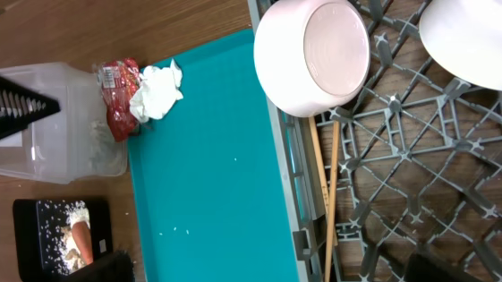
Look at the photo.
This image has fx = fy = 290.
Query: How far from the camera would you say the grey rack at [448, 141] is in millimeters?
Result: About 300 mm.
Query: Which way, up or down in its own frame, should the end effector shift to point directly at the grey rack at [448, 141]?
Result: Down.
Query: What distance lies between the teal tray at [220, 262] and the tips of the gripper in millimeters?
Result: About 378 mm.
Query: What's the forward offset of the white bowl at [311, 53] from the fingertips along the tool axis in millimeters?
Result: About 186 mm.
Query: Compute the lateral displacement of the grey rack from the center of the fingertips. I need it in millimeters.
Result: Right: 184 mm.
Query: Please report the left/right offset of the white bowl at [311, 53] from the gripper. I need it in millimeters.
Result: Right: 34 mm.
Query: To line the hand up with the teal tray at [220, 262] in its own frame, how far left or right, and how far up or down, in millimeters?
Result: Left: 78 mm; down: 257 mm.
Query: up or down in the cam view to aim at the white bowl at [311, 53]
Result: Up.
